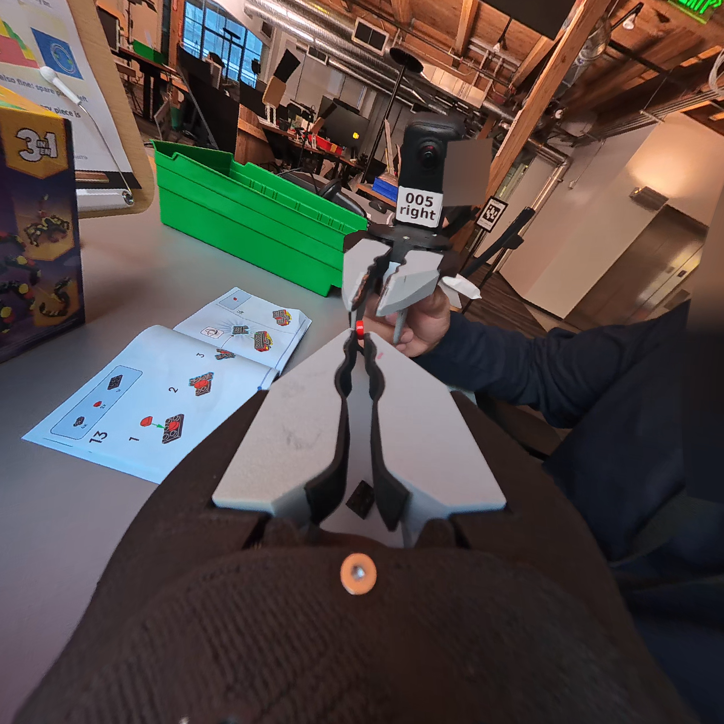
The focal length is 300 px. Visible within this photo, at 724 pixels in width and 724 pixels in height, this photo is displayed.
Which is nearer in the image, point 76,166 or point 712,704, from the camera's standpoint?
point 712,704

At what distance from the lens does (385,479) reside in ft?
0.23

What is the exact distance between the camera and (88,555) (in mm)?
139

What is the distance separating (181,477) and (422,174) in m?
0.27

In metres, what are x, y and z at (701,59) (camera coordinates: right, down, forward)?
(3.601, -3.209, 3.222)

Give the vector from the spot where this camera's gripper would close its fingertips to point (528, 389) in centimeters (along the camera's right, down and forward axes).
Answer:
(21.6, 5.1, 24.1)

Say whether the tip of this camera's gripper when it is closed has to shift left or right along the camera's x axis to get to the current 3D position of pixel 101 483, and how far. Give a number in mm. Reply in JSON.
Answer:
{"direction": "left", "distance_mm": 140}

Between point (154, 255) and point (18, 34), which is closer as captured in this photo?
point (18, 34)

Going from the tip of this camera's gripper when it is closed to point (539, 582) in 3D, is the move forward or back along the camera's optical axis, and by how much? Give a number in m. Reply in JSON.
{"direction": "back", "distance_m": 0.100}

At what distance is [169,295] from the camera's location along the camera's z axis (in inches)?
12.51

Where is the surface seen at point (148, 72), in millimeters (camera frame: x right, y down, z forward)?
(-2752, -3717, 3906)

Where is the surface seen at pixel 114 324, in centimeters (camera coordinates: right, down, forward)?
(-20.8, -3.1, 25.5)

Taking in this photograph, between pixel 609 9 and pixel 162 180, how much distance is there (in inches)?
189.98

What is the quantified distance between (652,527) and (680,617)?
56 mm

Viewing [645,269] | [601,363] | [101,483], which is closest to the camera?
[101,483]

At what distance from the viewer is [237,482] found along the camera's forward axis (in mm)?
68

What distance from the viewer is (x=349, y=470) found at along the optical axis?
23.5 cm

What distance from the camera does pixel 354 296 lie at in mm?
168

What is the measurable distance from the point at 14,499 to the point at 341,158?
5335 mm

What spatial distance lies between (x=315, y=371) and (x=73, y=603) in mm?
144

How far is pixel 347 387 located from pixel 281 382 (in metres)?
0.02

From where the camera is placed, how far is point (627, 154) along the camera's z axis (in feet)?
13.12

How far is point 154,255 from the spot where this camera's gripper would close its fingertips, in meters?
0.35

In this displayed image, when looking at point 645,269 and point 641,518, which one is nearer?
point 641,518

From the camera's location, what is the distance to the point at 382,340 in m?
0.12

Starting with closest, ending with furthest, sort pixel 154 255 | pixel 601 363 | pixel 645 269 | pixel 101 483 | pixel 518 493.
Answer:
pixel 518 493
pixel 101 483
pixel 601 363
pixel 154 255
pixel 645 269

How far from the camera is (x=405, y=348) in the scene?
310mm
